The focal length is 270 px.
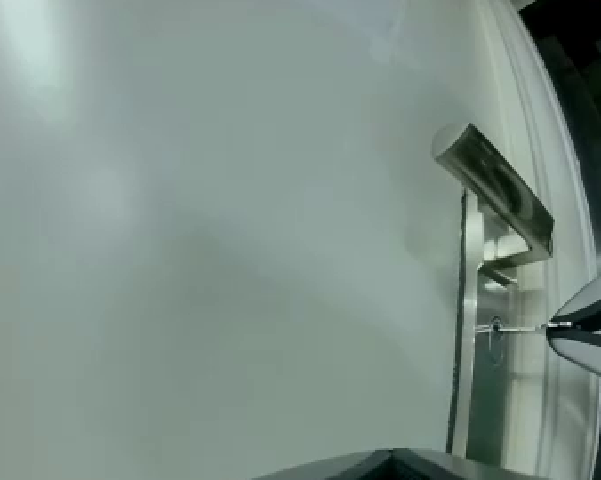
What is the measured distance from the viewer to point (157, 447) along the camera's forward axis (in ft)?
0.30

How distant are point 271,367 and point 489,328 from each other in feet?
0.52

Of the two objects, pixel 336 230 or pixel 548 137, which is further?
pixel 548 137

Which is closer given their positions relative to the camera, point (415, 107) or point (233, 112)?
point (233, 112)

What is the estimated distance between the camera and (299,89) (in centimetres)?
17.8

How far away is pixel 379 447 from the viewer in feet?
0.38

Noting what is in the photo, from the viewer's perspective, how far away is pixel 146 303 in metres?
0.11

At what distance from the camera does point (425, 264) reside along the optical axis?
0.17 m

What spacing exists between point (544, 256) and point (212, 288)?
215mm

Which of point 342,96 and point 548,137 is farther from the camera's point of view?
point 548,137

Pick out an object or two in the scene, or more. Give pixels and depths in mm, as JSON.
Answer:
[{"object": "door", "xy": [176, 223], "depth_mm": 127}]

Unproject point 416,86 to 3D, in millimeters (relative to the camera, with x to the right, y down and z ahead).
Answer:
(96, -150, 234)

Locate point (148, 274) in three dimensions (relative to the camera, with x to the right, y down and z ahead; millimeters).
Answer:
(-65, 12, 115)

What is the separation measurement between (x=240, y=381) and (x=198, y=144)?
0.376 feet

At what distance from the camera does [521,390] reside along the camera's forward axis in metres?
0.15

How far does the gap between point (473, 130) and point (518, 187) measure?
46 mm

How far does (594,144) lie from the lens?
1.218 ft

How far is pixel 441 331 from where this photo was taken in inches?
6.13
